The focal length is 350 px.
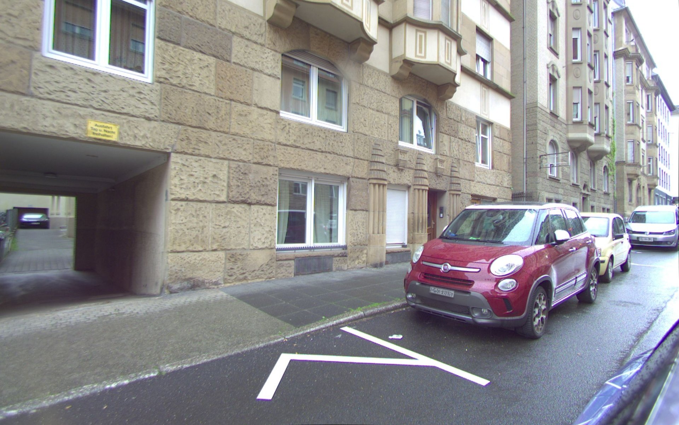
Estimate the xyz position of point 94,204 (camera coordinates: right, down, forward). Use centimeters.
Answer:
(-882, -15, 1288)

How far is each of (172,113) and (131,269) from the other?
398 centimetres

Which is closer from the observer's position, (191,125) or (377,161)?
(191,125)

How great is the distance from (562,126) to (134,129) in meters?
20.5

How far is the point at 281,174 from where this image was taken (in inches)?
296

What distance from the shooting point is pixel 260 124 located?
6961 millimetres

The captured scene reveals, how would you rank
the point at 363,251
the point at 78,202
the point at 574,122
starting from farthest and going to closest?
1. the point at 574,122
2. the point at 78,202
3. the point at 363,251

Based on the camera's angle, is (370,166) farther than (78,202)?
No

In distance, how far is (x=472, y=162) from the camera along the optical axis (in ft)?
40.6

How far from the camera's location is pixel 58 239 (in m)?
21.4

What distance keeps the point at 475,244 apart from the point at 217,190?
173 inches

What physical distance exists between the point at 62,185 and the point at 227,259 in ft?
30.6

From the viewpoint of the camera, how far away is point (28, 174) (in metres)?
8.74

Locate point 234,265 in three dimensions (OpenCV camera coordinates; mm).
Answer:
(-1868, 1019, 6548)

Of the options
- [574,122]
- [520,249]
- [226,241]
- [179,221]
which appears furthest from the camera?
[574,122]

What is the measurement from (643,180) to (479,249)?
39701 mm

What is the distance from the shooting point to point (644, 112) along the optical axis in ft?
102

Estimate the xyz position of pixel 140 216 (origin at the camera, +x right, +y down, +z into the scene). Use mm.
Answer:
(-4084, 163, 7396)

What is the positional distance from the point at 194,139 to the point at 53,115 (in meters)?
1.91

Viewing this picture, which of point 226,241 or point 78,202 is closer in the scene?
point 226,241

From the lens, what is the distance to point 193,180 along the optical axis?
6086 millimetres

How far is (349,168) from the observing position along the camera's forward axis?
847 cm

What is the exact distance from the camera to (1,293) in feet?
26.0
